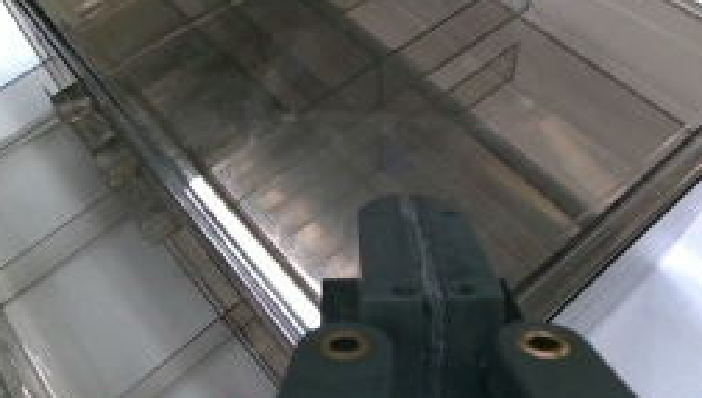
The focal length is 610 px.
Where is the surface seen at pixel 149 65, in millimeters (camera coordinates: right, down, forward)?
(-51, -34, 153)

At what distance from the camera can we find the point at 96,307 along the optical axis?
9.00 inches

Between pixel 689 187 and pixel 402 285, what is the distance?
0.08 meters

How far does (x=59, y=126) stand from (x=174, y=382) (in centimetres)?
14.0

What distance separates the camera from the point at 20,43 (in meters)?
0.32

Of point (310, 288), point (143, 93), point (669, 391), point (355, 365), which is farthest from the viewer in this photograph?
point (669, 391)

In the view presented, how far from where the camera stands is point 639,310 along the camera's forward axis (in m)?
0.21

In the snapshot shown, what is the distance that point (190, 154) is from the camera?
13.2 centimetres

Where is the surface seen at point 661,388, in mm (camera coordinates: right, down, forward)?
(103, 63, 198)

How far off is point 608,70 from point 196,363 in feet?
0.55

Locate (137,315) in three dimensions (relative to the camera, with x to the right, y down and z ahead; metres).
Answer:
(-0.080, 0.044, 0.226)

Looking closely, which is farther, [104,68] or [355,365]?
[104,68]

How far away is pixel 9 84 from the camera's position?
297 mm

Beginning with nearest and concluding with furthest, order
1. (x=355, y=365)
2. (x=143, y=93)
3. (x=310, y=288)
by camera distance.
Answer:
1. (x=355, y=365)
2. (x=310, y=288)
3. (x=143, y=93)

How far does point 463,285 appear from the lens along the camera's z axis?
79 millimetres

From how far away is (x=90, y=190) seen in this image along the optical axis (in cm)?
25.9

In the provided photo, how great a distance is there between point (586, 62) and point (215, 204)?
0.13m

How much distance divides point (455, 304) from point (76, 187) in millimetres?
226

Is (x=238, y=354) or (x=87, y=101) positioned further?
(x=238, y=354)

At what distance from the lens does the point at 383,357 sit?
0.07 metres

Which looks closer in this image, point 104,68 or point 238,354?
point 104,68

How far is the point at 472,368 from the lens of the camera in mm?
77

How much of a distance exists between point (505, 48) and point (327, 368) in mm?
165
